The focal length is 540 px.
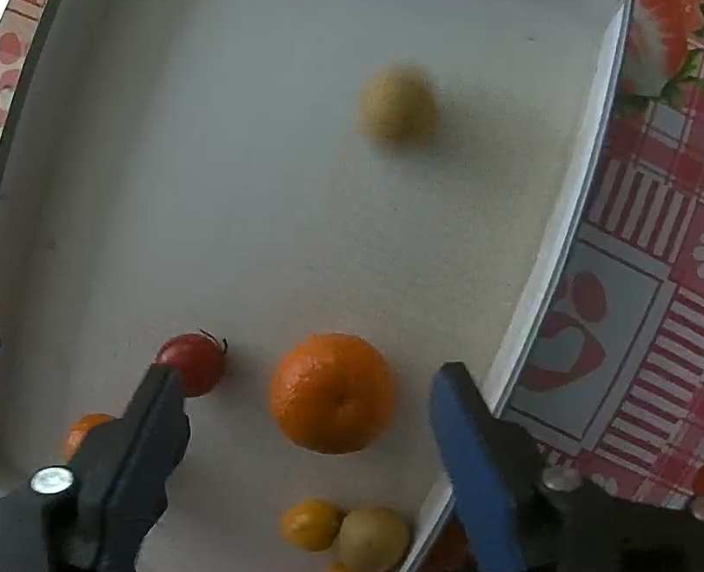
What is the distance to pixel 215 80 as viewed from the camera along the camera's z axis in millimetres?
199

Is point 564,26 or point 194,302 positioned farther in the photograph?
point 194,302

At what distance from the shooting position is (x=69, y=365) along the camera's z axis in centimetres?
22.8

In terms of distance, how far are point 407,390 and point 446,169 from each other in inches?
3.16

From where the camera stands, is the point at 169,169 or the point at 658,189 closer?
the point at 658,189

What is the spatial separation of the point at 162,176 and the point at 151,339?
6.9 centimetres

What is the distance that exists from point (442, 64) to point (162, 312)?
0.148m

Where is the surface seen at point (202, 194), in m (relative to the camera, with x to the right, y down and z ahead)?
(-0.059, -0.036, 0.204)

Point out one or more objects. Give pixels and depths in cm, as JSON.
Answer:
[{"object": "blurred yellow fruit", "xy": [397, 103], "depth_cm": 17.0}, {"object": "pale fruit", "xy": [375, 538], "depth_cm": 17.8}]

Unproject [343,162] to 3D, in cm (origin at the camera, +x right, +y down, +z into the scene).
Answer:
(-0.3, -4.4, 19.1)

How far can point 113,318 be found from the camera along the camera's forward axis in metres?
0.219

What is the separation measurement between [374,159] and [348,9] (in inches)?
2.36

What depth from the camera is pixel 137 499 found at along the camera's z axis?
8.4 centimetres

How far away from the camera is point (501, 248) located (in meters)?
0.181

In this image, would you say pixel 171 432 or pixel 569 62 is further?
pixel 569 62

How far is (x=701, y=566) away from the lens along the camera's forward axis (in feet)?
0.205

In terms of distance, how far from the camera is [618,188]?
0.172 m

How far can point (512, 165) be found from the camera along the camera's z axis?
0.177m
